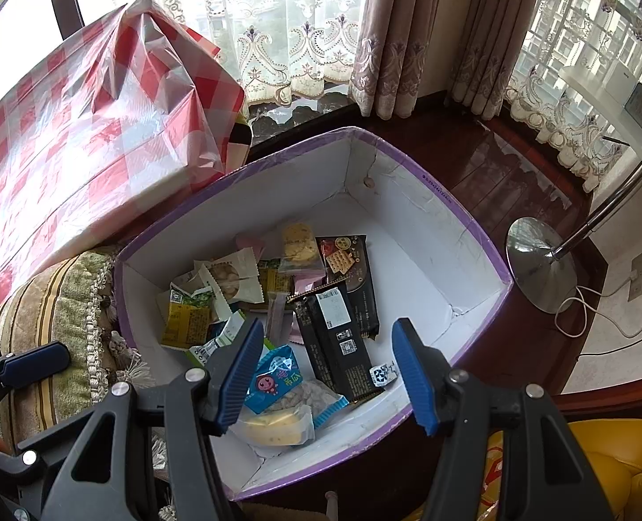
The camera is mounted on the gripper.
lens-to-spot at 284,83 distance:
0.891 m.
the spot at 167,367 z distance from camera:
0.218 m.
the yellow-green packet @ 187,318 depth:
0.237 m.
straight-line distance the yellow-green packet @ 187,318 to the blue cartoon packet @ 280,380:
0.106 m.
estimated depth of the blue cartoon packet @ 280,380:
0.236 m.
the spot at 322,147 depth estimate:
0.283 m.
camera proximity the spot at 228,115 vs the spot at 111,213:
The spot at 111,213.
